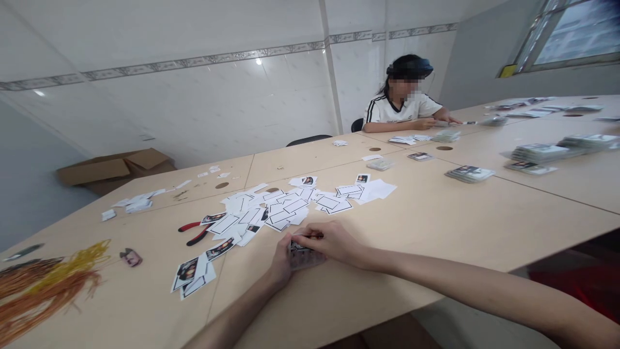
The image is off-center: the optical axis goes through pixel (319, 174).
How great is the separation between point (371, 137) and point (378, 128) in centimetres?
10.0

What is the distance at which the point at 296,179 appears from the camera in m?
0.567

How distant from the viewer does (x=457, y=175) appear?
42.7 cm

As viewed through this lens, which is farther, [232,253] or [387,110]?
[387,110]

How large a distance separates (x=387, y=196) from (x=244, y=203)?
1.384ft

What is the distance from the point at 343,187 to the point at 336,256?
0.890 feet

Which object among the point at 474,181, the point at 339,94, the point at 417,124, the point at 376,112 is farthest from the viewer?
the point at 339,94

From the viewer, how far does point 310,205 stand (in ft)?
1.381

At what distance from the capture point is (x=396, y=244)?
0.275m

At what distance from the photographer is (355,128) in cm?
141.7

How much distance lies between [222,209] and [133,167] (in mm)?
1842

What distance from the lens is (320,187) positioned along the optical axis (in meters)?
0.492

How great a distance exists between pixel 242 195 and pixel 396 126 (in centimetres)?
95.6

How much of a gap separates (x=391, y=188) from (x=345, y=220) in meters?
0.188

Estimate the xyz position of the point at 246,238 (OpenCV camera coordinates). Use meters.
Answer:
(-0.167, 0.195, 0.350)

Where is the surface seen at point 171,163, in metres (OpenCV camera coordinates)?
(-1.778, -0.172, 1.825)

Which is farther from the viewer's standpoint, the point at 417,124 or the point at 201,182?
the point at 417,124

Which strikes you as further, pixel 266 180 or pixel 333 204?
pixel 266 180

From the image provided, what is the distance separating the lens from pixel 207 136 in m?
1.905

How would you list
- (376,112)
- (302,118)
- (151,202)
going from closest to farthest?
(151,202)
(376,112)
(302,118)

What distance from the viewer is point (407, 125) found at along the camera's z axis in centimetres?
89.7

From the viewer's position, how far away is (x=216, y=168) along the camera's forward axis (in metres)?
0.853

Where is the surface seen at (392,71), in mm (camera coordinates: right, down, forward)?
(427, -792, 891)
